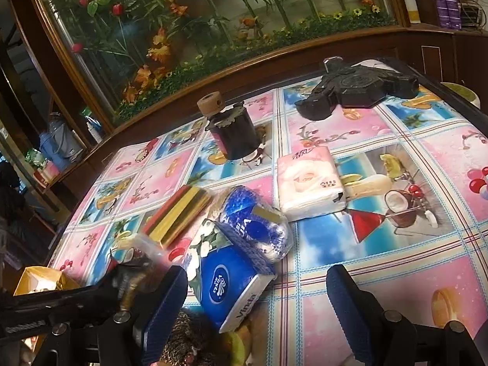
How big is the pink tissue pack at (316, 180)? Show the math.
Actual size ≈ 5.2 cm
Endpoints: (278, 189), (339, 176)
Size in the image = √((339 - 278)² + (189 - 176)²) = 62 px
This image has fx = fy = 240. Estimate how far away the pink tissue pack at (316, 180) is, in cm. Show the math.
Depth = focal length × actual size / size in the image = 240 × 5.2 / 62 = 20.1 cm
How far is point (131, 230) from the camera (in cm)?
30.4
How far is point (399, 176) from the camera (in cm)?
19.0
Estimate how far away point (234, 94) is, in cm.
110.1
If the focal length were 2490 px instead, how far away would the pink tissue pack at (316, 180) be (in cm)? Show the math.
Depth = focal length × actual size / size in the image = 2490 × 5.2 / 62 = 208.8 cm
